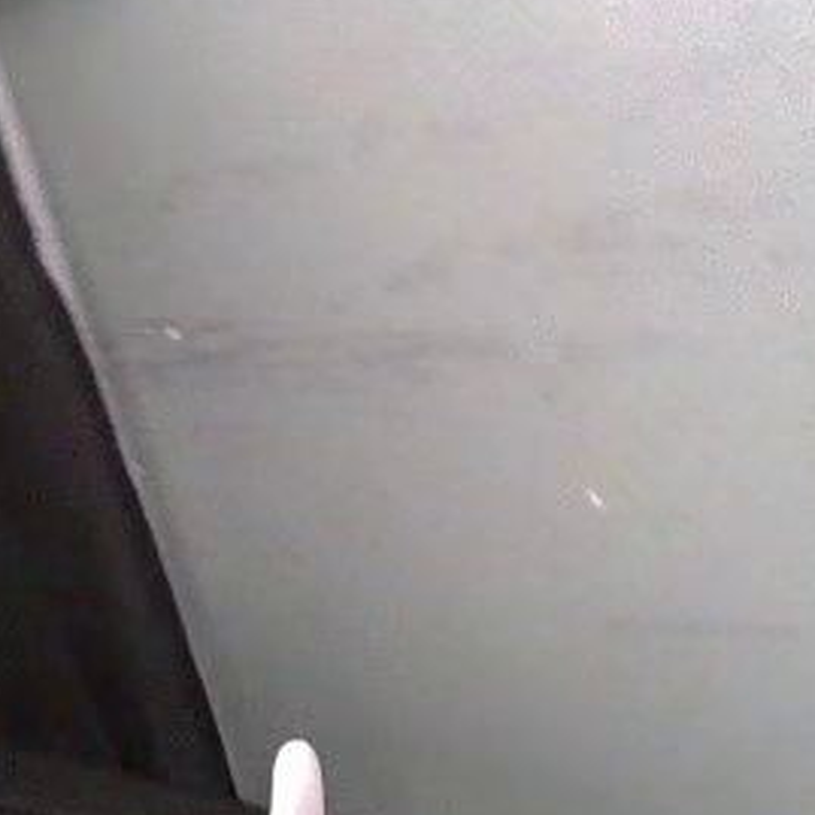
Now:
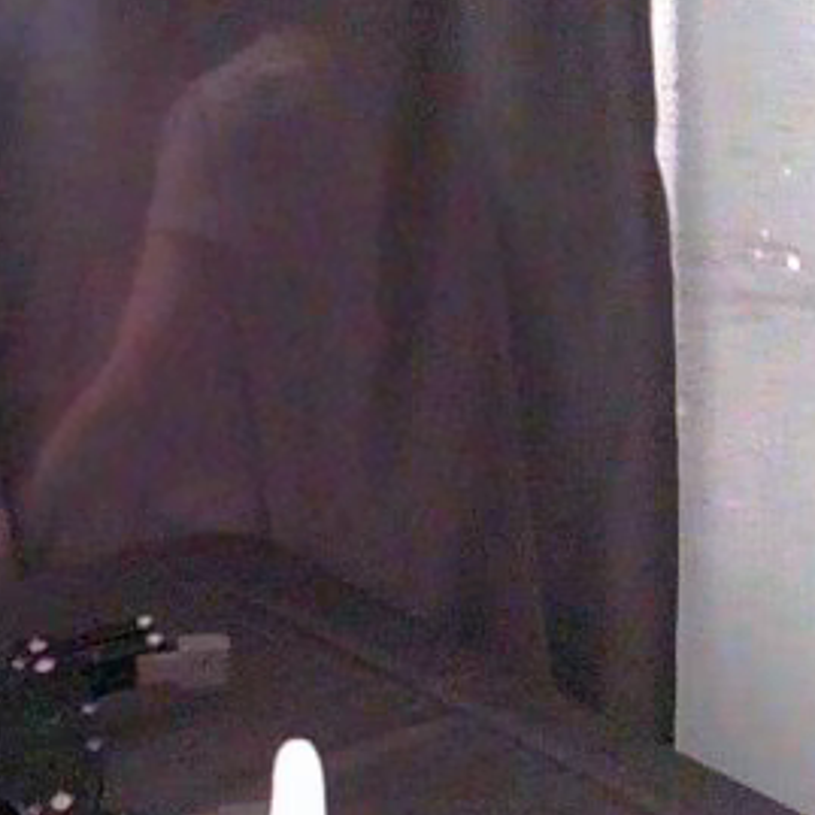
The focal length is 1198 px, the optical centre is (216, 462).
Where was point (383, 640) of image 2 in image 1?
out of view
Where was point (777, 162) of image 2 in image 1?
[136, 255]
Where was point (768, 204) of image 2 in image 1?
[142, 290]
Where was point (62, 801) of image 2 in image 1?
out of view
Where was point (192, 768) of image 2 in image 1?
out of view
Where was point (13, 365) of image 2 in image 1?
out of view
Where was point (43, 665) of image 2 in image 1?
out of view
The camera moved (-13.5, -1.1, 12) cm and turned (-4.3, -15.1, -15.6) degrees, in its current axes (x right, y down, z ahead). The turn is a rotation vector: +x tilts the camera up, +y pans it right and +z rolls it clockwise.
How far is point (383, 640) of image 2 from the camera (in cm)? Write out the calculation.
In image 1: out of view, so can't triangulate
Estimated depth ~ 72.2 cm
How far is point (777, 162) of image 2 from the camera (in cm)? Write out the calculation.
In image 1: (136, 255)
Lens distortion: small
Corrected for the turn = (136, 255) rotated by (4.3, 15.1, 15.6) degrees = (527, 185)
Shift in x = 527 - 777 = -250 px
Pixels from centre = 527 - 216 = 311 px
Depth = (focal length * move right - pixels from centre * move ahead) / shift = (1198 * (-13.5) - 311 * 12) / (-250) = (-16173 - 3732) / (-250) = -19905 / (-250) = 79.6 cm
